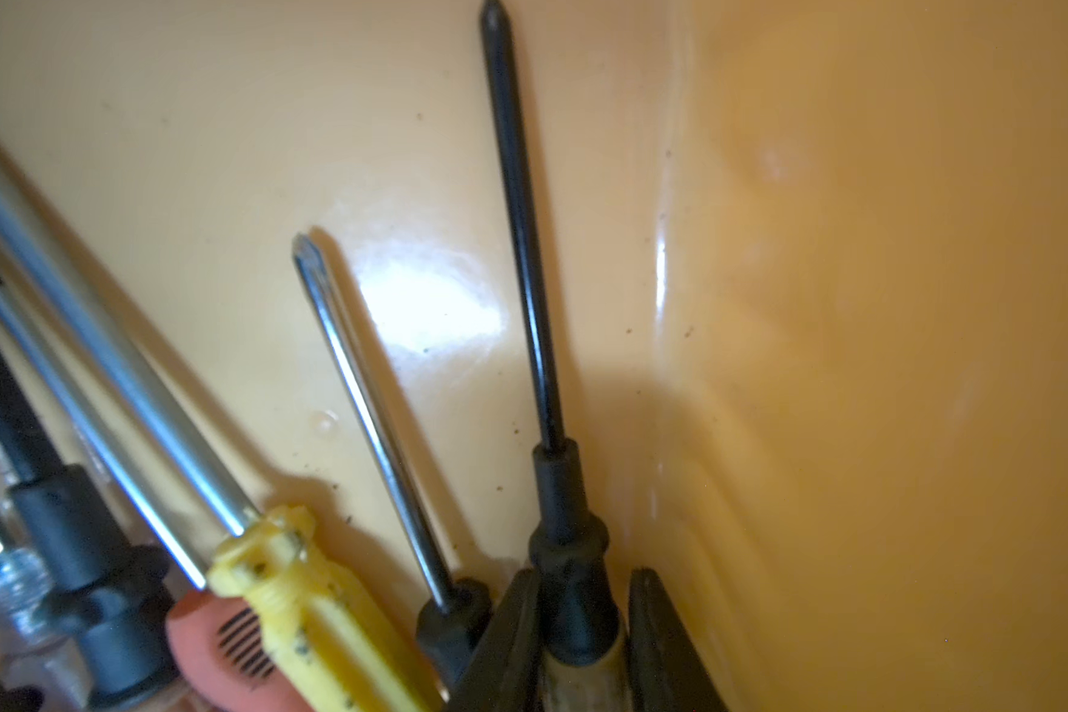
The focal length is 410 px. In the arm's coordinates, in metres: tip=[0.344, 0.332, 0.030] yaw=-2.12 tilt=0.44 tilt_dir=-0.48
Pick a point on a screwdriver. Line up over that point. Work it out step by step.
Screwdriver: at (584, 663)
Spot straight below the gripper: (574, 590)
Gap right in the image ≈ 0.002 m
Gap up in the image ≈ -0.003 m
Image right, in the arm's axes = (cos(yaw), sin(yaw)) = (cos(-2.12), sin(-2.12)) = (-0.522, -0.853)
Image up, in the arm's axes = (-sin(yaw), cos(yaw)) = (0.853, -0.522)
Move = gap right · image right + gap up · image up = 0.002 · (-0.522, -0.853) + (-0.003) · (0.853, -0.522) = (-0.004, 0.000) m
New position = tip + move = (0.344, 0.332) + (-0.004, 0.000) = (0.340, 0.332) m
Length of the move = √((-0.004)² + 0.000²) = 0.004 m
Lined up to begin with (within 0.02 m)? 0.004 < 0.02, so yes
